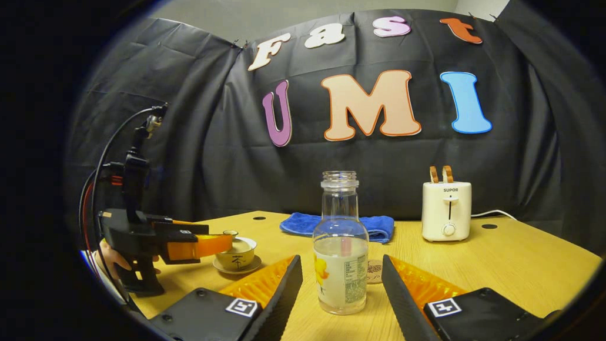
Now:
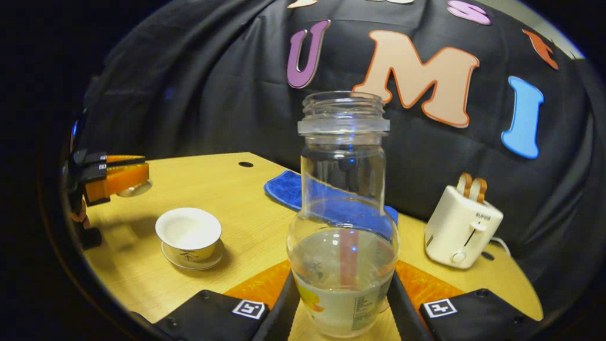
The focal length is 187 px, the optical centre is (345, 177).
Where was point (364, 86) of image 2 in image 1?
[332, 129]
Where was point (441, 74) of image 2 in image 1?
[385, 97]
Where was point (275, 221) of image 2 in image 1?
[295, 245]
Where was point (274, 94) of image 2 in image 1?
[265, 156]
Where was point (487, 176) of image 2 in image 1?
[454, 161]
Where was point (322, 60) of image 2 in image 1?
[294, 117]
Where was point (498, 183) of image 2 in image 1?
[466, 163]
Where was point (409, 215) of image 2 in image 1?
[407, 219]
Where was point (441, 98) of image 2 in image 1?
[391, 117]
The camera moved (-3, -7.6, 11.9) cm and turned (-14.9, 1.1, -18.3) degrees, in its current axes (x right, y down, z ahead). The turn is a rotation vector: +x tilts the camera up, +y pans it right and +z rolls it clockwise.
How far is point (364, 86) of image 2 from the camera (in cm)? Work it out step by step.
In image 1: (332, 129)
Lens distortion: too large to triangulate
Depth by eye ≈ 52.3 cm
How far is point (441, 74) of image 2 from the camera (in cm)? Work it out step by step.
In image 1: (385, 97)
Lens distortion: too large to triangulate
Depth by eye ≈ 44.2 cm
